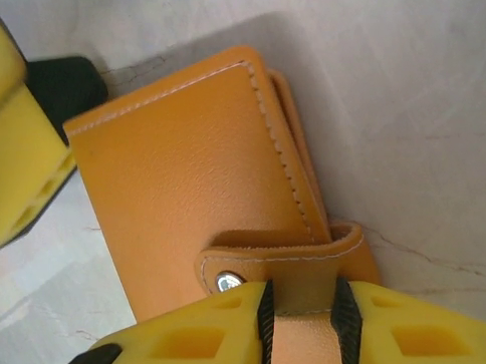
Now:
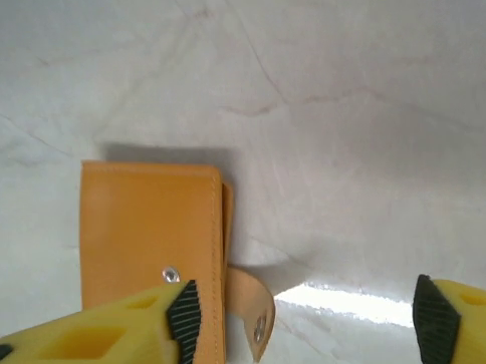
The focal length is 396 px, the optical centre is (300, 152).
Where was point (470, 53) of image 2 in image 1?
out of view
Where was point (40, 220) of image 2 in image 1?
[55, 196]
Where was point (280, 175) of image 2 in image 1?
[336, 80]
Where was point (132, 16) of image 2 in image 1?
out of view
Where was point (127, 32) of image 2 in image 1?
out of view
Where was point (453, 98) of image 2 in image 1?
out of view
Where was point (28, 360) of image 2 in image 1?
on the gripper
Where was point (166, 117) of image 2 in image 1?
[133, 17]
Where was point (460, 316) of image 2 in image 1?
on the gripper
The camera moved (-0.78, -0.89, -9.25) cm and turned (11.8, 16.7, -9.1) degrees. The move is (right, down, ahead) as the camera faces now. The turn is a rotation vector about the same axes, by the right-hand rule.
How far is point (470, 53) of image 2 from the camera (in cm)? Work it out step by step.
In image 1: out of view, so can't triangulate
Depth ≈ 15.6 cm
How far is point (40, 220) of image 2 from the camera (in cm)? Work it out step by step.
In image 1: (55, 196)
Lens distortion: small
Corrected for the turn = (55, 196) rotated by (-11.8, -16.7, 9.1) degrees = (-177, 243)
Disparity in x = -177 - 40 = -217 px
Pixels from centre = -177 - 300 = -477 px
Depth = (focal length · move right - pixels from centre · move ahead) / disparity = (396 · (-0.78) - (-477) · (-9.25)) / (-217) = (-308.88 - 4412.25) / (-217) = -4721.13 / (-217) = 21.8 cm
